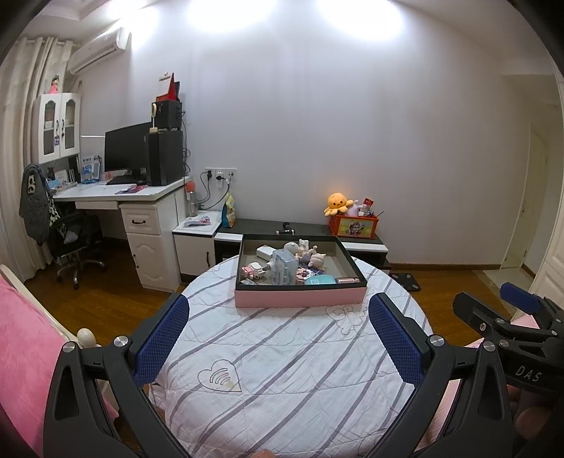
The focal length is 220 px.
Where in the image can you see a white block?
(266,252)

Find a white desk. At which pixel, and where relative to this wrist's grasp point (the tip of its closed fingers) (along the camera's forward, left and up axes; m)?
(116,196), offset (0.967, 1.017, 0.261)

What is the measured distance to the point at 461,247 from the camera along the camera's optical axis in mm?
1721

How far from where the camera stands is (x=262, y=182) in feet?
5.250

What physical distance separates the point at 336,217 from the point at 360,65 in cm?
121.0

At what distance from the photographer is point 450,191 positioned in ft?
4.963

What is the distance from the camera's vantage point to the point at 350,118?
1.374m

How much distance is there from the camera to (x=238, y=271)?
0.457m

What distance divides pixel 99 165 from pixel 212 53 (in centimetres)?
148.0

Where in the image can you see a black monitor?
(128, 150)

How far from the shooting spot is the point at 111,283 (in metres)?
1.368

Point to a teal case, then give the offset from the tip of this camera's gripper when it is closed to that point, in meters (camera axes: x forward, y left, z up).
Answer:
[321, 280], offset (0.337, -0.099, -0.074)

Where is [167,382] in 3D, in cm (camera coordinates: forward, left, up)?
(25.5, 17.7, -24.4)

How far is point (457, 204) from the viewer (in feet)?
5.087

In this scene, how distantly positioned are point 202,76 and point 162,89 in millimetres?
351

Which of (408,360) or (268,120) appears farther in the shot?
(268,120)

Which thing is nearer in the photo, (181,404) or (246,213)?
(181,404)

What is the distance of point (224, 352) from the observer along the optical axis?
1.048 feet

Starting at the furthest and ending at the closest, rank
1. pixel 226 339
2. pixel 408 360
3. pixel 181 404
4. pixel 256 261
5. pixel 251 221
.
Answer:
pixel 251 221
pixel 256 261
pixel 226 339
pixel 181 404
pixel 408 360

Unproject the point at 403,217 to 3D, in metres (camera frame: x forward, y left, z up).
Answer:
(1.649, -1.099, 0.119)

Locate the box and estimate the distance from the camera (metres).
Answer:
(300, 296), 0.426 metres

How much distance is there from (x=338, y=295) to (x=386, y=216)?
1474 millimetres

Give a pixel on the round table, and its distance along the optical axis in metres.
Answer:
(282,370), 0.296 metres
